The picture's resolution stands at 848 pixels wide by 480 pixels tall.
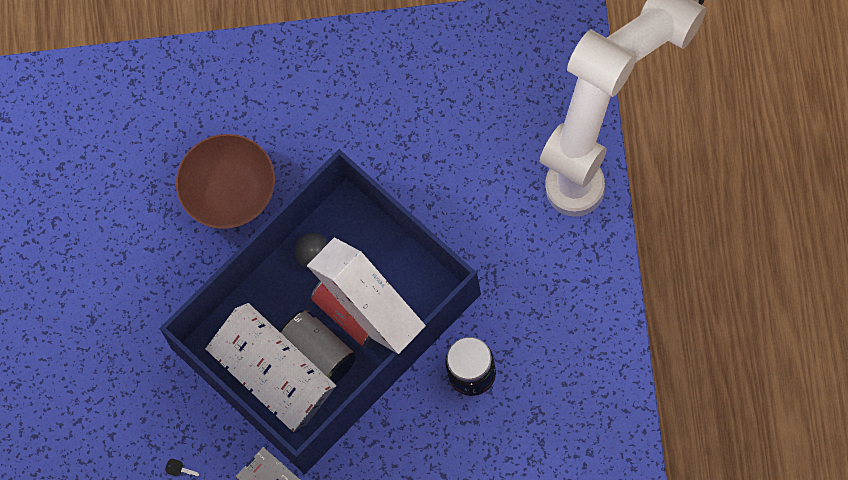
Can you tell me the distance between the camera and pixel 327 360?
184.22 inches

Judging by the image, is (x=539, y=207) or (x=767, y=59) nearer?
(x=539, y=207)

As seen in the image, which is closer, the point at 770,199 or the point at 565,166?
the point at 565,166

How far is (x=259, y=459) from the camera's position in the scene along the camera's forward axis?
4493mm

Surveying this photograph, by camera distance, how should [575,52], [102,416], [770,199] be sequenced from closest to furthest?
1. [575,52]
2. [102,416]
3. [770,199]

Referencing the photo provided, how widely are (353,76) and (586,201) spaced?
444 mm

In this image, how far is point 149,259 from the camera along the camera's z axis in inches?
190.15

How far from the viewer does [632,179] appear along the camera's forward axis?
5.666 m

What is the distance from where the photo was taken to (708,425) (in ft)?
18.092

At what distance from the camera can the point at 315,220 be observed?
15.836 ft

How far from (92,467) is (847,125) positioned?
67.51 inches

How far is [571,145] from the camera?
4600 millimetres

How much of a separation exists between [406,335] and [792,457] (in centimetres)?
114.3

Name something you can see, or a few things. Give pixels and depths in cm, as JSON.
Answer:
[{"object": "ball", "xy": [309, 247], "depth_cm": 475.3}, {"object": "can", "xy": [319, 345], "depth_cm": 468.7}]

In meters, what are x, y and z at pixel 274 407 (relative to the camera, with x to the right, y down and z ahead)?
(-0.232, 0.260, 4.679)

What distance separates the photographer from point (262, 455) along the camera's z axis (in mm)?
4495

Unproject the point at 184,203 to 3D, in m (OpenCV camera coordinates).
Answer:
(-0.383, -0.058, 4.811)

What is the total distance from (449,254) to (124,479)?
2.041 ft
